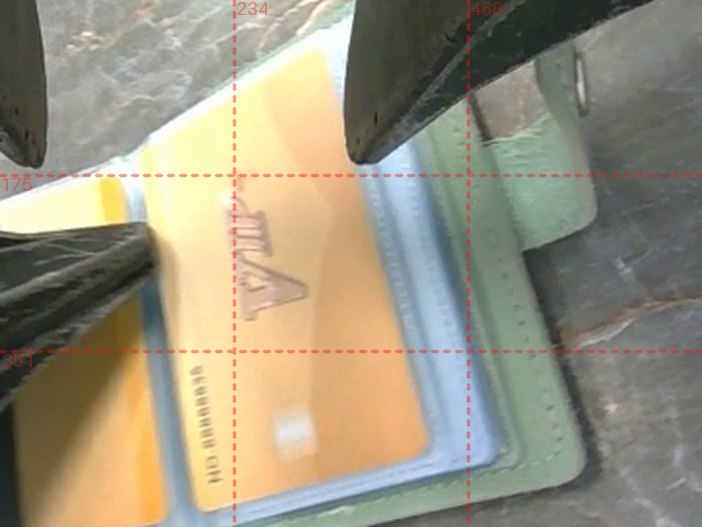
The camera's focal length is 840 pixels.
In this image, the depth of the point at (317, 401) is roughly 6.4 in.
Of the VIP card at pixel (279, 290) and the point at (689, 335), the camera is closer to the point at (689, 335).
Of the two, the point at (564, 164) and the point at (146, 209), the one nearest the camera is the point at (564, 164).
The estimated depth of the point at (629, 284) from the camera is 5.9 in.
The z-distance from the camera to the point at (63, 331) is 6.6 in.
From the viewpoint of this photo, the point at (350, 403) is 6.3 in away.
